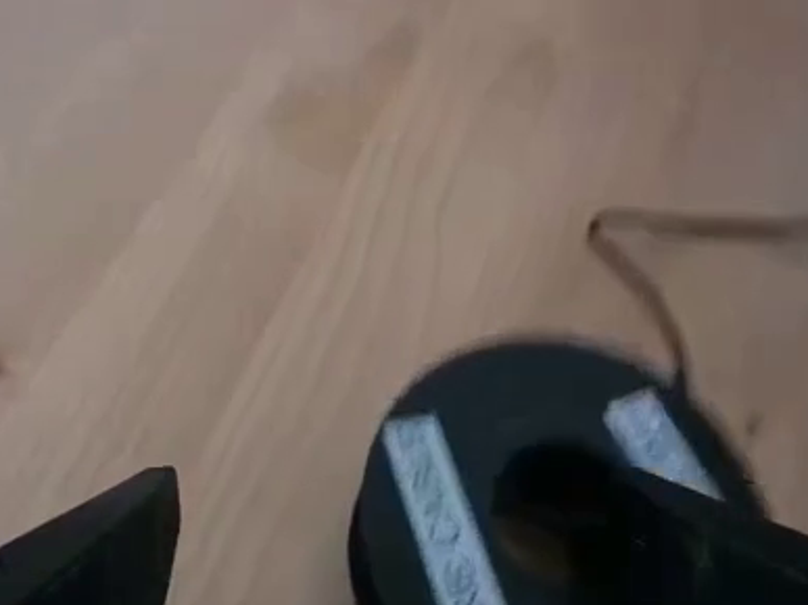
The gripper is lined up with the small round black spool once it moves 0.9 inches to the right and 0.4 inches up.
